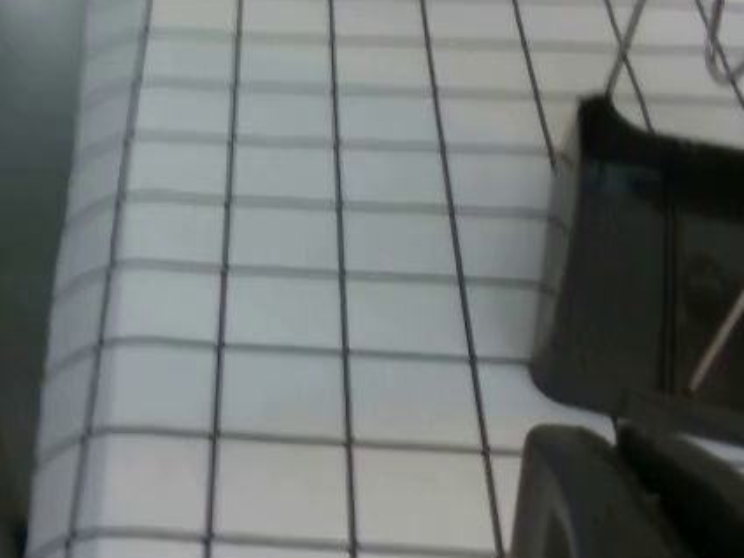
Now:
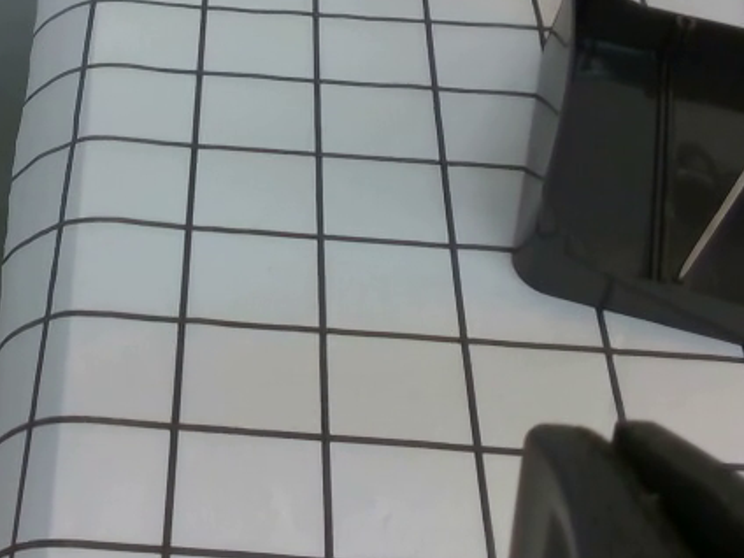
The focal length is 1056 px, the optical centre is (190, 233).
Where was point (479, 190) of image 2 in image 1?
[496, 306]
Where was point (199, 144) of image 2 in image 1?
[228, 267]
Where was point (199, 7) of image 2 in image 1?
[227, 142]
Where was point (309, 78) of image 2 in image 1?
[332, 203]
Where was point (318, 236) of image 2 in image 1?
[343, 351]
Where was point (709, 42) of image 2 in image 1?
[712, 162]
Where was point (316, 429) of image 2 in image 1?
[344, 537]
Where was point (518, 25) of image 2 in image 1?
[529, 151]
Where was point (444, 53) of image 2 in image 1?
[459, 178]
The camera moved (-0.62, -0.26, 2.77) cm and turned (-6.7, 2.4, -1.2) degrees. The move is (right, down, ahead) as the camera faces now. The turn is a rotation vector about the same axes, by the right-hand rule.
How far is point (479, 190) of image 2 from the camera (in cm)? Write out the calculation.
Same point in image 1: (496, 306)
Lens distortion: small
With the camera's turn undone = (496, 306) rotated by (6.7, -2.4, 1.2) degrees = (448, 188)
Parallax in x = 448 - 479 = -31 px
Pixels from centre = 448 - 190 = 258 px
Depth = (focal length × move right - pixels from centre × move ahead) / parallax = (1056 × (-0.62) - 258 × 2.77) / (-31) = (-654.72 - 714.66) / (-31) = -1369.38 / (-31) = 44.2 cm
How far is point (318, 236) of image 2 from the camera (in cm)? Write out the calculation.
Same point in image 1: (343, 351)
Lens distortion: small
With the camera's turn undone = (343, 351) rotated by (6.7, -2.4, 1.2) degrees = (296, 229)
Parallax in x = 296 - 318 = -22 px
Pixels from centre = 296 - 190 = 106 px
Depth = (focal length × move right - pixels from centre × move ahead) / parallax = (1056 × (-0.62) - 106 × 2.77) / (-22) = (-654.72 - 293.62) / (-22) = -948.34 / (-22) = 43.1 cm
